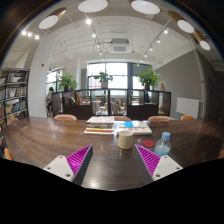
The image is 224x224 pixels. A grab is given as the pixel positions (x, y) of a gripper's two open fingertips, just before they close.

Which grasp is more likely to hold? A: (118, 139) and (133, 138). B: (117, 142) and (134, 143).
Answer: A

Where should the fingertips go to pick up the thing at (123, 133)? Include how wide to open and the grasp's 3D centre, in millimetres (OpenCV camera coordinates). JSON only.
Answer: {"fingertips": [[118, 137], [133, 138]], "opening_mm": 90, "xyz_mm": [80, 153, 493]}

